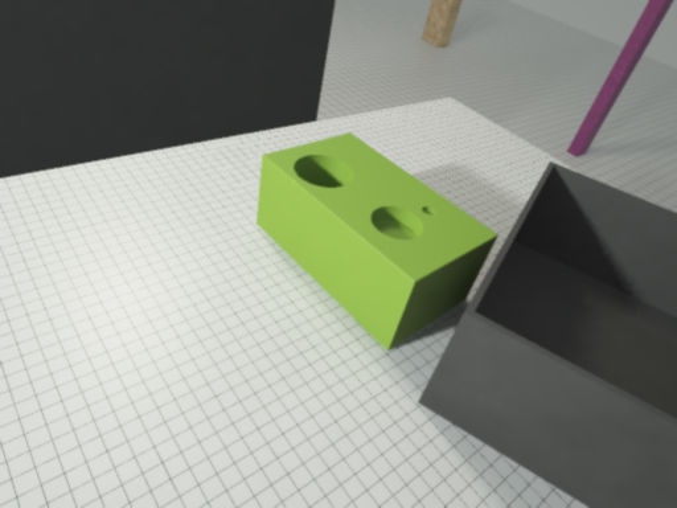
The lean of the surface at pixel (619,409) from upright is 0 deg.
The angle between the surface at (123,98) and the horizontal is 90 deg.
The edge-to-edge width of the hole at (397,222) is 0.04 m.
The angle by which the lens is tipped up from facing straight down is 50 deg.
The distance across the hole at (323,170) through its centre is 0.04 m.
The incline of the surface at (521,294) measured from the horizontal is 0 deg.
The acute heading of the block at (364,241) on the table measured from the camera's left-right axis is 49 deg.
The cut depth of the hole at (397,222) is 0.01 m.
